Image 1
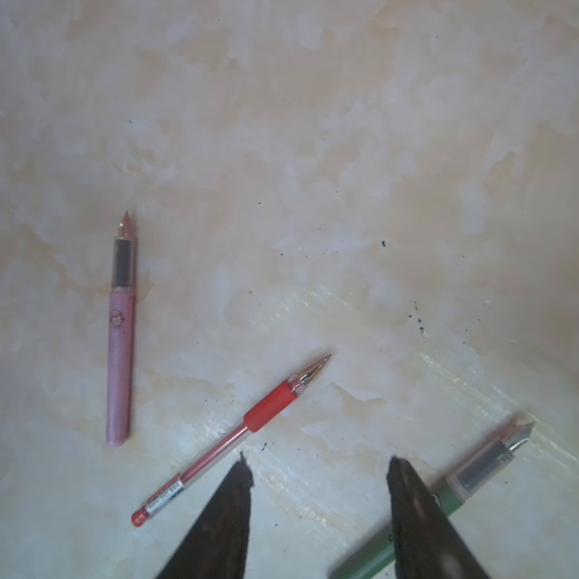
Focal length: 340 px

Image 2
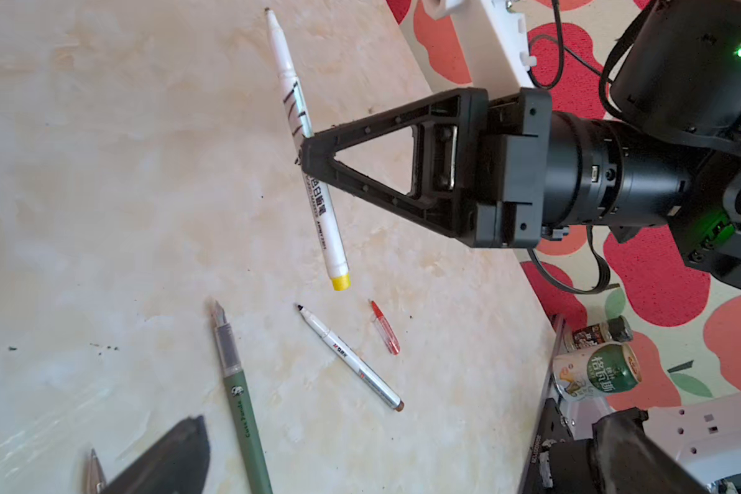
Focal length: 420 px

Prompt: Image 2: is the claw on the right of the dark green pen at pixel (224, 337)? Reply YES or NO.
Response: YES

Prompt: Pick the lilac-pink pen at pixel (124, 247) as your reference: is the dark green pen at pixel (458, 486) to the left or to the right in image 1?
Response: right

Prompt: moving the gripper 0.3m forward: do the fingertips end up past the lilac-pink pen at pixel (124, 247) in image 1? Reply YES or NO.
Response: YES

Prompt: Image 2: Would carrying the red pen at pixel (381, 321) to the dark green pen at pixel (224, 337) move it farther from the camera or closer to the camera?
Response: closer

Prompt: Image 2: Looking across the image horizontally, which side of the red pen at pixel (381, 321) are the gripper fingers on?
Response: right

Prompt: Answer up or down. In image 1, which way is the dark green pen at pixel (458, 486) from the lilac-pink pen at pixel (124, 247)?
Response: down

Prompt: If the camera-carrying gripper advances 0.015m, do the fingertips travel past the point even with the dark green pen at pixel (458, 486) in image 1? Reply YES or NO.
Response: NO

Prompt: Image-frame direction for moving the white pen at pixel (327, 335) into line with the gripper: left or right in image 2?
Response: right

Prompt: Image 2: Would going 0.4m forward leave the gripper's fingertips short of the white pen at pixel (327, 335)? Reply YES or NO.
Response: NO

